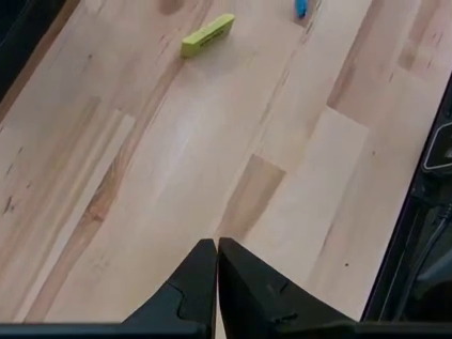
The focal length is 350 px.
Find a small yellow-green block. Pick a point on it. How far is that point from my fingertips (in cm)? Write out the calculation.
Where the fingertips would meet: pixel (222, 256), depth ≈ 11.0 cm
Small yellow-green block: pixel (215, 31), depth ≈ 27.6 cm
Forward = object depth − fingertip depth = 27.6 − 11.0 = 16.6 cm
Right of the fingertips ≈ 1.0 cm
Down from the fingertips ≈ -15.0 cm
Straight-line distance = √(forward² + right² + down²) = √(16.6² + 1.0² + (-15.0)²) = 22.4 cm
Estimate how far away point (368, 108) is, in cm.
29.8
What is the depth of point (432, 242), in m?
0.262
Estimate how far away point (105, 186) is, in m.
0.262
